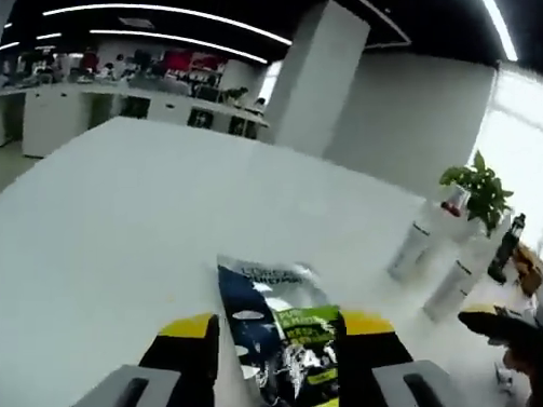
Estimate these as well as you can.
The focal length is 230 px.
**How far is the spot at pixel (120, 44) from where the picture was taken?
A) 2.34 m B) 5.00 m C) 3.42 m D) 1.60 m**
C)

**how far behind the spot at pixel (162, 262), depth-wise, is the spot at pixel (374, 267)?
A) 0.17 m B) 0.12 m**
B)

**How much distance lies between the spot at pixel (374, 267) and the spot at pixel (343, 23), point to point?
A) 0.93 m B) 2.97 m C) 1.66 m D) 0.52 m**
B)

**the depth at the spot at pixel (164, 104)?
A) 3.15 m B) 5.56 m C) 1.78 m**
C)

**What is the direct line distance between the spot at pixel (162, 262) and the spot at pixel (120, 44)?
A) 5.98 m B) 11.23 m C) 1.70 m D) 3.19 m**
A)

